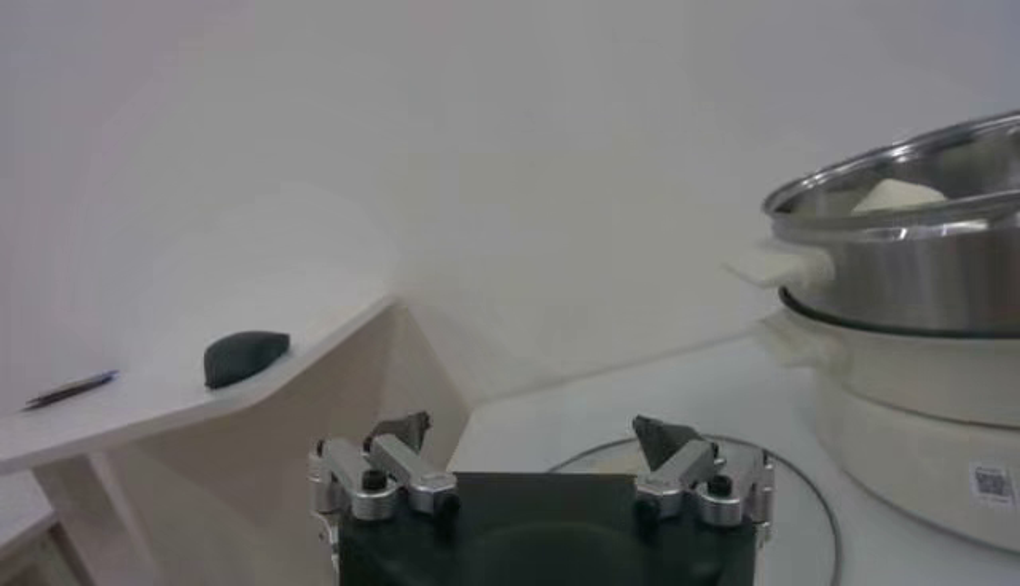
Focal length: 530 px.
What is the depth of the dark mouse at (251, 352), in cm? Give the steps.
Actual size: about 8.8 cm
Endpoints: (204, 368), (289, 340)
Size in the image = sqrt((289 - 204)^2 + (368 - 340)^2) = 89 px
Distance from the camera = focal length * actual size / size in the image = 530 * 8.8 / 89 = 52.4 cm
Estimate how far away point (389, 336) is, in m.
0.804
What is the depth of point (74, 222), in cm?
83.6
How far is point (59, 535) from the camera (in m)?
1.039
